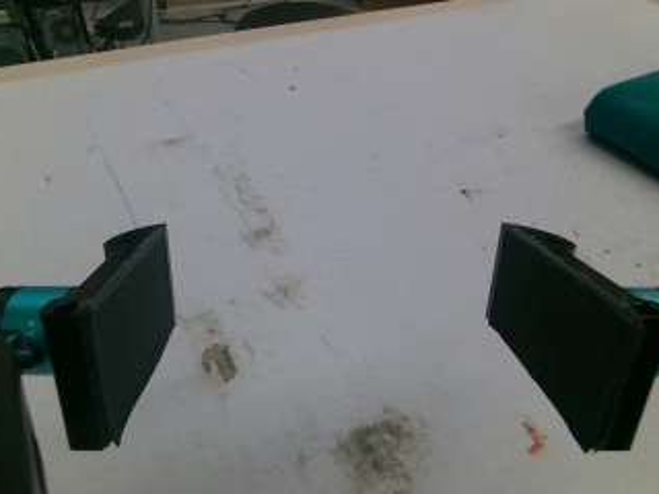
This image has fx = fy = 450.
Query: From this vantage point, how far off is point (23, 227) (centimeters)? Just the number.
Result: 20.4
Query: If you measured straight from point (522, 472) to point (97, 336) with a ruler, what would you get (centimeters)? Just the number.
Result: 14.3
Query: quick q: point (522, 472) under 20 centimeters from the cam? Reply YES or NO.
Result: YES
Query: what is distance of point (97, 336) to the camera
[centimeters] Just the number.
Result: 6.7
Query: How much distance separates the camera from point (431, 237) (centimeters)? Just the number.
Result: 22.8
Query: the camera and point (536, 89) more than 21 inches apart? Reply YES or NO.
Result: NO
